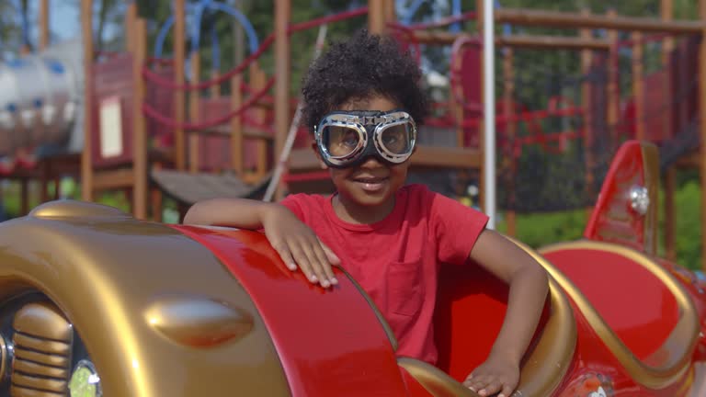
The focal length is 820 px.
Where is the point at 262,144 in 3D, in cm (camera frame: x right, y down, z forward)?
(-89, -53, 807)

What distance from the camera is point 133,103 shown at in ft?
19.9

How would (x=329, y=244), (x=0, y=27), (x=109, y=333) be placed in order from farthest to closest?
(x=0, y=27)
(x=329, y=244)
(x=109, y=333)

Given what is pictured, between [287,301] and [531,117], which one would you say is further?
[531,117]

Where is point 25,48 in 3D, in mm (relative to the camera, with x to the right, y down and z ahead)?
(-4095, -1878, 10305)

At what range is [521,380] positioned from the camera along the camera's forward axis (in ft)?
4.80

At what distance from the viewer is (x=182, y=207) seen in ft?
21.0

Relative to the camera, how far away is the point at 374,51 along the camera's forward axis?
1.78m

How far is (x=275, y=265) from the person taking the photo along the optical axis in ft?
3.96

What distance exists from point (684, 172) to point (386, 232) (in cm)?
2130

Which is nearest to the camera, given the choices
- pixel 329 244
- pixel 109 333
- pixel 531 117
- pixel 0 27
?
pixel 109 333

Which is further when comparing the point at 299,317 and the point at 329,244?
the point at 329,244

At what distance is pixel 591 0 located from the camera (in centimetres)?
2238

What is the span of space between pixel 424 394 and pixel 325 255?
0.26 metres

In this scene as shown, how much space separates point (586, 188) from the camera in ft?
18.9

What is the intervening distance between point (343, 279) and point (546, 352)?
0.50 metres

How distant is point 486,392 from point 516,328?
0.19m

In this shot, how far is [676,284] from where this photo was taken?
7.30ft

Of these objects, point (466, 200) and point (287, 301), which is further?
point (466, 200)

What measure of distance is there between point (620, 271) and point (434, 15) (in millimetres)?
6032

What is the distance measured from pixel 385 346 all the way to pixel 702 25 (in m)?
4.71

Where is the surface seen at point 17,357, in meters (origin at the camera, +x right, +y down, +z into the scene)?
(-0.47, 0.22, 1.15)

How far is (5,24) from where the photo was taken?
20.0 metres
